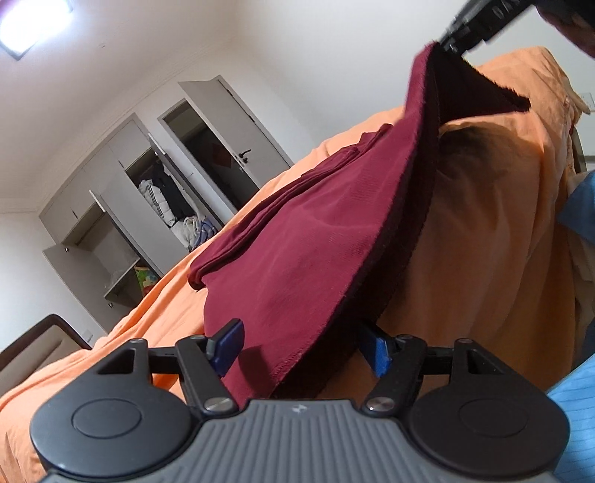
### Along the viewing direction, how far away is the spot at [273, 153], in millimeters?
2905 millimeters

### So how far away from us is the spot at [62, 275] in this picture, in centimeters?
217.7 centimeters

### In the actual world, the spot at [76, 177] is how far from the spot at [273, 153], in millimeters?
2360 millimeters

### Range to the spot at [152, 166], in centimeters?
280.8 centimeters

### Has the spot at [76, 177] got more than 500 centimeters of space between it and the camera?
No

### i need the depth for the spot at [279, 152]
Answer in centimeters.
301.4 centimeters

